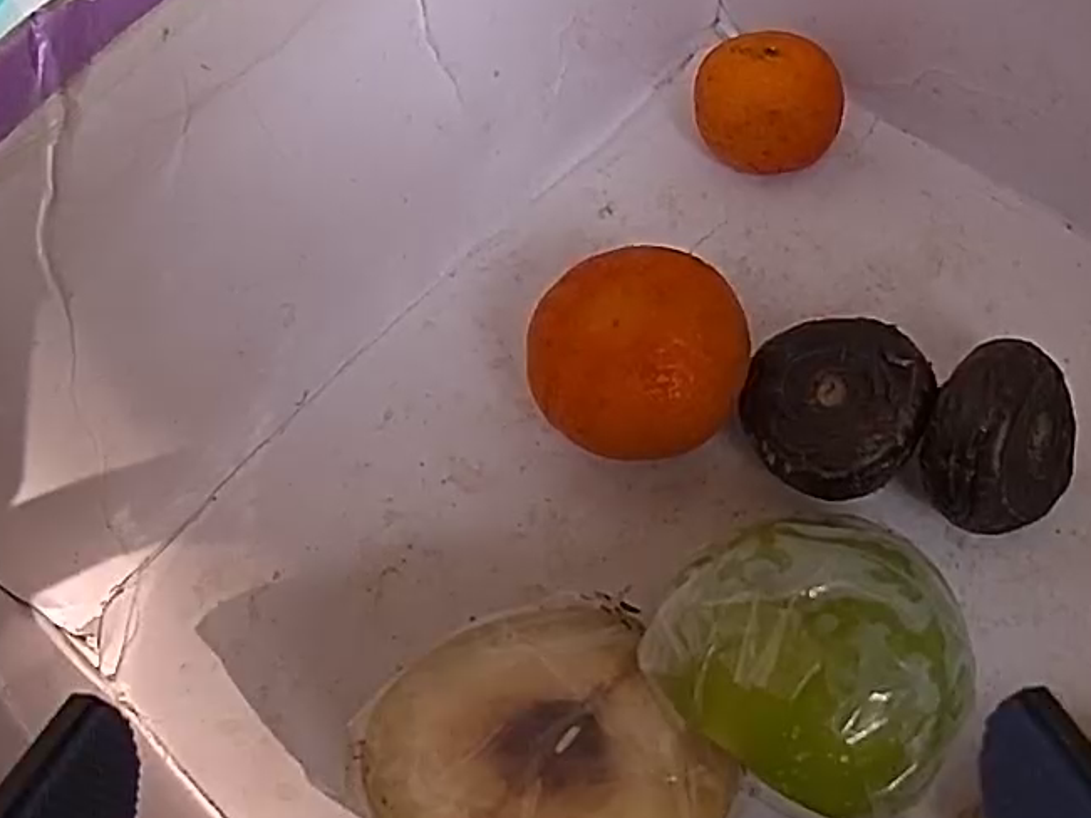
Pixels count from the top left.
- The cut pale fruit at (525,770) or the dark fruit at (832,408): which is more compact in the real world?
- The dark fruit.
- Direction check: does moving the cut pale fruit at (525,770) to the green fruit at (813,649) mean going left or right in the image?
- Right.
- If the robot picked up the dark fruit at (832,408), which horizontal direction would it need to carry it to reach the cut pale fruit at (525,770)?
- Left.
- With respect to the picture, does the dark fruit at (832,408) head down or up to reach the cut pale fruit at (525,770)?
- Down.
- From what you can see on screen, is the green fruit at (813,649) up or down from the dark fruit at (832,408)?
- Down.
